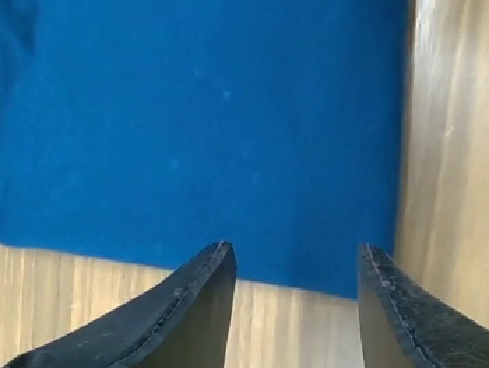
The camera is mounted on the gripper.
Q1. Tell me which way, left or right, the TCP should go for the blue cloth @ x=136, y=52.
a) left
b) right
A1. a

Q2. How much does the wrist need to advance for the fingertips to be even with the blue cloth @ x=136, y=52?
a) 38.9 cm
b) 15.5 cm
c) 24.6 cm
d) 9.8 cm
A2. d

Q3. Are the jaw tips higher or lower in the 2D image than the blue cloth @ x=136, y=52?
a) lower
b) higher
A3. a

